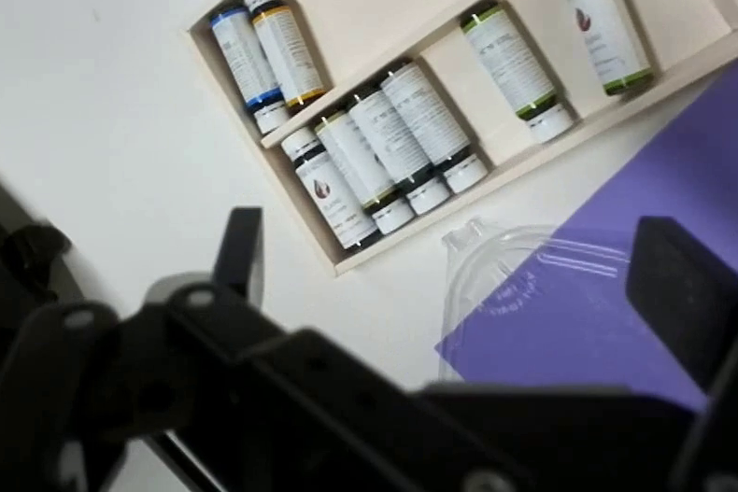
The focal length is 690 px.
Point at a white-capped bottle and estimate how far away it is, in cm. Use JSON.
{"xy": [316, 171], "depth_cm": 40.2}
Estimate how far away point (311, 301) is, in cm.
44.8
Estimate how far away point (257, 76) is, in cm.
41.4
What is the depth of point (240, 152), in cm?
44.9
